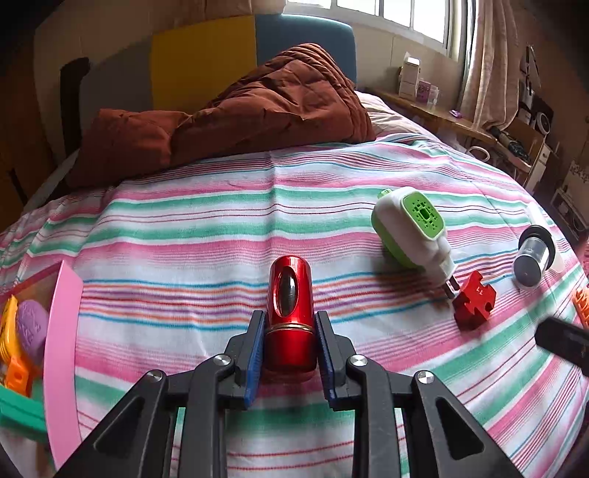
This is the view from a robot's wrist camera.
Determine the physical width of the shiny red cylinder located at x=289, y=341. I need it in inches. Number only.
0.9

